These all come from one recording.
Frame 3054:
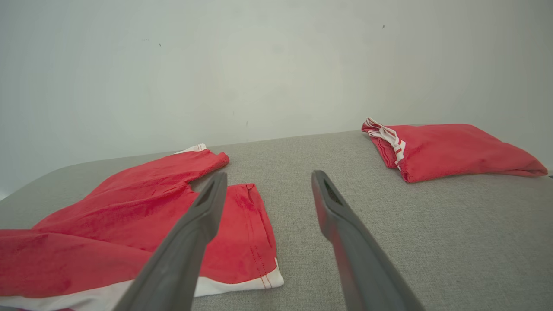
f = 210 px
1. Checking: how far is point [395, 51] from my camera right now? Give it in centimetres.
53.2 cm.
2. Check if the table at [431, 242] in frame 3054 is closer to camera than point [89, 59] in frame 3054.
Yes.
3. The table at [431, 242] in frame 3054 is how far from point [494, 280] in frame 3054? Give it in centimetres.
5.3 cm.
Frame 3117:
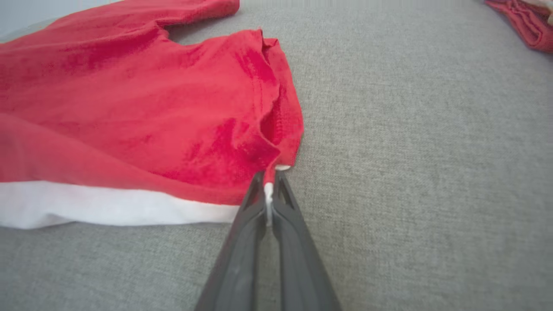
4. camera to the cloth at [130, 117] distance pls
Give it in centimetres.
13.7 cm.
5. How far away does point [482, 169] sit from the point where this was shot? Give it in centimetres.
9.9 cm.
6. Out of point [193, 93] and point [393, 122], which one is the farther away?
Point [193, 93].
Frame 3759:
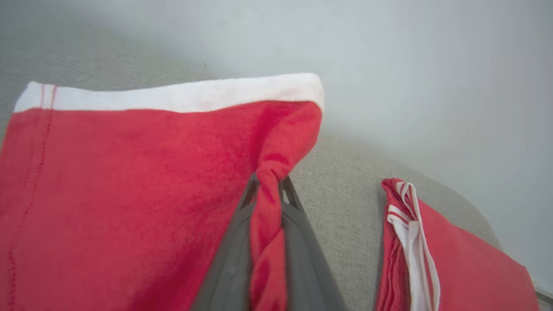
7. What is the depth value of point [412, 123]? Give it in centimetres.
36.4 cm.
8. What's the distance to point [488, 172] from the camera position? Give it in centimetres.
38.2 cm.
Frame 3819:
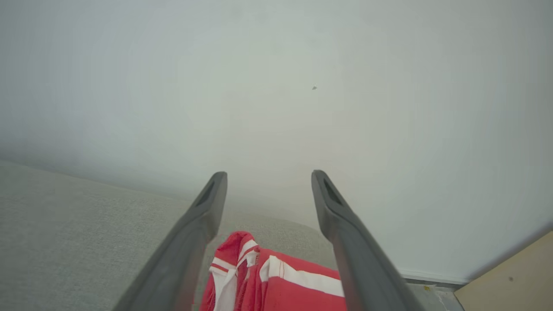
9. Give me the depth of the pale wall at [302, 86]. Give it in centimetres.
36.0 cm.
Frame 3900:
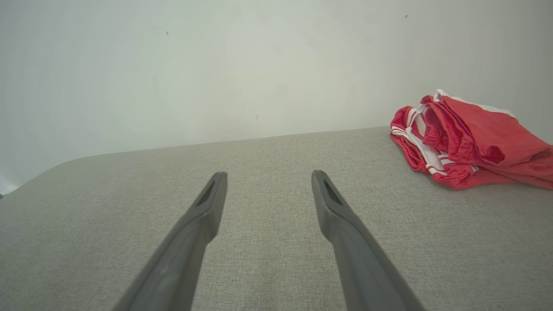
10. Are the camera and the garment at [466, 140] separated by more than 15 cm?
Yes.
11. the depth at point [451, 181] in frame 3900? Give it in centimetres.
25.6 cm.
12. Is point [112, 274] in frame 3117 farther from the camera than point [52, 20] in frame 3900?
No.
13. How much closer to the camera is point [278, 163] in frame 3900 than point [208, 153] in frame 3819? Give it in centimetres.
6.1 cm.
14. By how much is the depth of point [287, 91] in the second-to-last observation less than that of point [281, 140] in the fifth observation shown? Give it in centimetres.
8.9 cm.
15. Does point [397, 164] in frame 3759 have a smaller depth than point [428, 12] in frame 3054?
Yes.
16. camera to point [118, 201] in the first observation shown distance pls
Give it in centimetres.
28.0 cm.
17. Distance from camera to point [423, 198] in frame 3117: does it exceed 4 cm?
Yes.
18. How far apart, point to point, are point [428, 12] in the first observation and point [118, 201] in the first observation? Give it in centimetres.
75.1 cm.
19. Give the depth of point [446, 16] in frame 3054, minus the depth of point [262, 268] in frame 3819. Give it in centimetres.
24.5 cm.
